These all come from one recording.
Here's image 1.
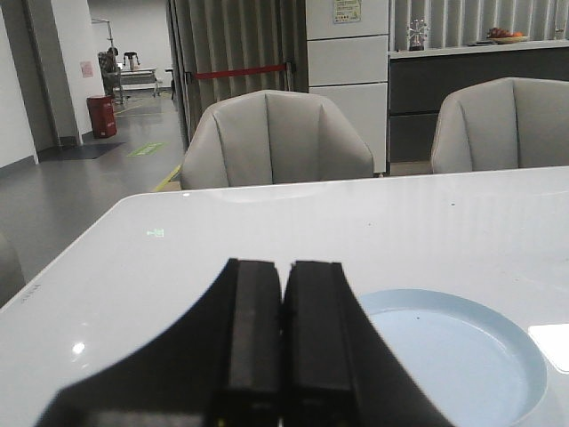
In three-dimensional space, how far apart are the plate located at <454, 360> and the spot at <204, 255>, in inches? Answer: Going straight from the plate located at <454, 360> to the spot at <204, 255> covers 13.5 inches.
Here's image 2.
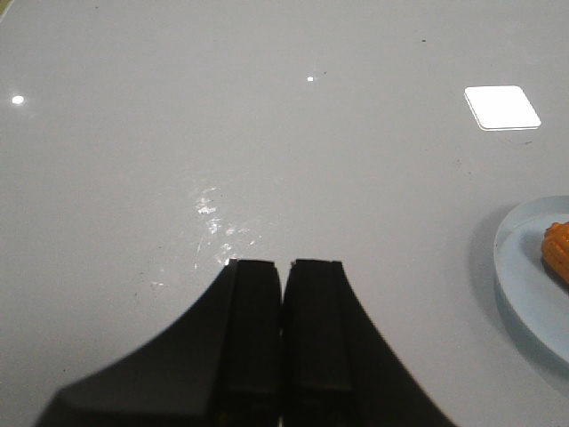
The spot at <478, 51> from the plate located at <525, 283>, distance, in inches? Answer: Measured in 3D, the distance from the spot at <478, 51> to the plate located at <525, 283> is 14.3 inches.
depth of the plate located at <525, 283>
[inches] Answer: From where the picture was taken, the plate located at <525, 283> is about 15.3 inches away.
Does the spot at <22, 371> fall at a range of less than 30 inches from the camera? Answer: yes
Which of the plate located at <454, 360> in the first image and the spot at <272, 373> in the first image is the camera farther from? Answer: For the plate located at <454, 360> in the first image versus the spot at <272, 373> in the first image, the deeper object is the plate located at <454, 360> in the first image.
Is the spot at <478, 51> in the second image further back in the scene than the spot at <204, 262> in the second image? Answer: yes
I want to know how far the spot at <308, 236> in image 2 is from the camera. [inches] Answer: The spot at <308, 236> in image 2 lies at roughly 16.4 inches from the camera.
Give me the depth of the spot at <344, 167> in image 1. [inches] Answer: The camera is separated from the spot at <344, 167> in image 1 by 43.0 inches.
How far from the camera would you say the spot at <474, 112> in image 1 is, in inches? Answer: The depth of the spot at <474, 112> in image 1 is 41.2 inches.
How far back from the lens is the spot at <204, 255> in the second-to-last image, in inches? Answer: From where the picture was taken, the spot at <204, 255> in the second-to-last image is about 23.6 inches away.
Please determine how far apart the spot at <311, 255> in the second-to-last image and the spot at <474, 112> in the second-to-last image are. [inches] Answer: Measured in 3D, the distance from the spot at <311, 255> in the second-to-last image to the spot at <474, 112> in the second-to-last image is 26.9 inches.
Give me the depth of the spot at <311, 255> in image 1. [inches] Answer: The distance between the lens and the spot at <311, 255> in image 1 is 22.8 inches.
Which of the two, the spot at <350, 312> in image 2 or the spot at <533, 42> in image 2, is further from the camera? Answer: Comparing the spot at <350, 312> in image 2 with the spot at <533, 42> in image 2, the object at greater depth is the spot at <533, 42> in image 2.
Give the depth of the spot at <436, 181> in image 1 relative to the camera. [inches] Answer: Measured from the camera, the spot at <436, 181> in image 1 is 33.2 inches away.
